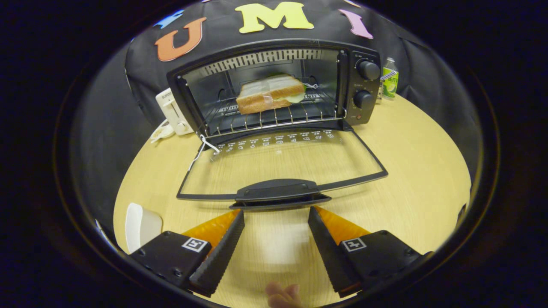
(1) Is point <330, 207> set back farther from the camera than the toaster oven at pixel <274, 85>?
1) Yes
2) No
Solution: 2
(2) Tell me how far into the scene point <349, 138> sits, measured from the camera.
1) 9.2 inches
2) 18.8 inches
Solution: 1
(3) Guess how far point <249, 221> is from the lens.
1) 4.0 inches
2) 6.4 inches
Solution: 2
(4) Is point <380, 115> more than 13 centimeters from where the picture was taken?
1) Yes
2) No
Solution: 1
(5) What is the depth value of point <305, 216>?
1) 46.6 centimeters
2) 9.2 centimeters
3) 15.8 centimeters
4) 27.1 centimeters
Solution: 3
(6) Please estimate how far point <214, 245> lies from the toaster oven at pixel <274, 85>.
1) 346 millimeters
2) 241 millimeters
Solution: 2
